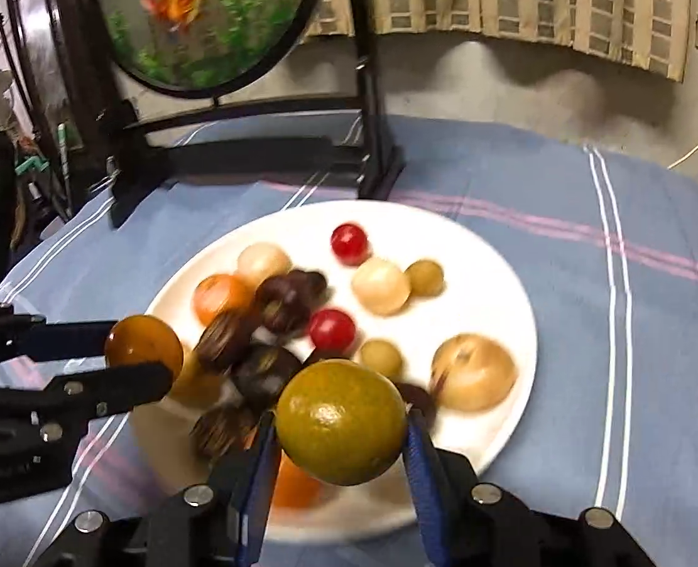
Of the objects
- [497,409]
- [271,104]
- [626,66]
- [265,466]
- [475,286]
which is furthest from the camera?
[626,66]

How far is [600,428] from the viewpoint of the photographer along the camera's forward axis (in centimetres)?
17.0

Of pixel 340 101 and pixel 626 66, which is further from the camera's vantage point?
pixel 626 66

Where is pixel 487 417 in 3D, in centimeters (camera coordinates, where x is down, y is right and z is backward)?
(6.7, 7.0, -17.8)

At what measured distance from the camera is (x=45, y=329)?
0.137 metres

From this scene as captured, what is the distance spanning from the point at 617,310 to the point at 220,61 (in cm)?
41.3

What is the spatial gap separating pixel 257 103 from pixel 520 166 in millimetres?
278

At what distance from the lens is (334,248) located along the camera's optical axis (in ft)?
0.950

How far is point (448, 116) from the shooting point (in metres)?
0.926

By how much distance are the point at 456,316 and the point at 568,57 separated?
2.688ft

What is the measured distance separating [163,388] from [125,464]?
4.54 inches

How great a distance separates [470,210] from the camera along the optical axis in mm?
325

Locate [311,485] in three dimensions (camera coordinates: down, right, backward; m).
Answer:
(0.088, -0.016, -0.151)

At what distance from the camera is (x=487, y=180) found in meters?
0.357

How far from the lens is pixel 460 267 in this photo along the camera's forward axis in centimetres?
25.9

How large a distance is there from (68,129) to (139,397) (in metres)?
1.724

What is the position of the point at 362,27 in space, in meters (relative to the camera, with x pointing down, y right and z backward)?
(-0.215, 0.011, -0.271)

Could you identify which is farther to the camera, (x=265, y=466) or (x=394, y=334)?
(x=394, y=334)

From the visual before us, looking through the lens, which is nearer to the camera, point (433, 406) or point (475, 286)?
point (433, 406)

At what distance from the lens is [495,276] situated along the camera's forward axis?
0.238 m

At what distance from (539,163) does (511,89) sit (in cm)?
58.4

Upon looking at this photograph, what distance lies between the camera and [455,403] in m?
0.183

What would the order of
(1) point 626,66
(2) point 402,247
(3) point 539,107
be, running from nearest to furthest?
1. (2) point 402,247
2. (1) point 626,66
3. (3) point 539,107
